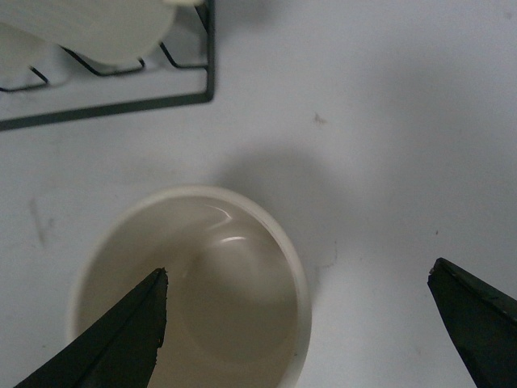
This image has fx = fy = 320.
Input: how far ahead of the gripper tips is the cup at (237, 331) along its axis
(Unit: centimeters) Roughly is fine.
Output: 5 centimeters
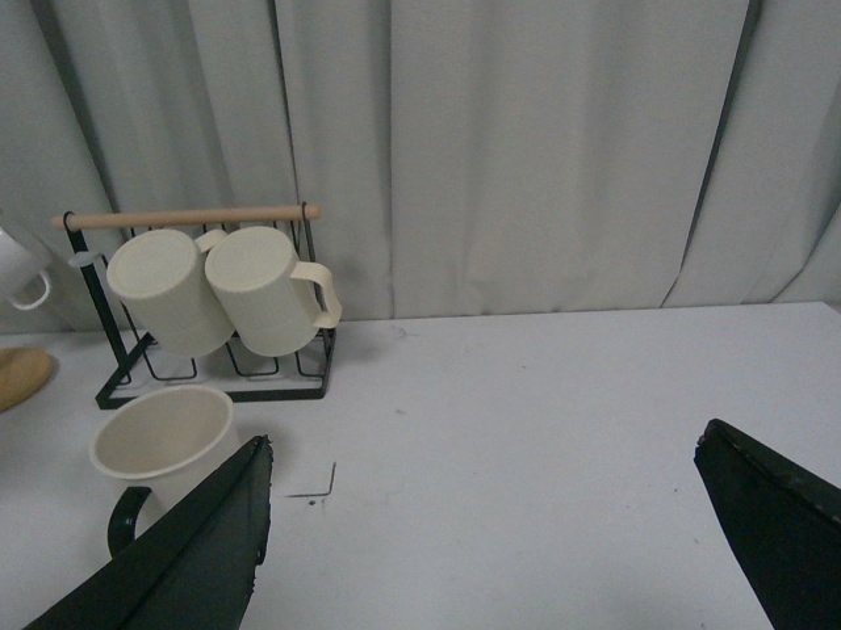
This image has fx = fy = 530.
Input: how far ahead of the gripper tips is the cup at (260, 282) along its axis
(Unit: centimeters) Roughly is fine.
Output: 30 centimeters
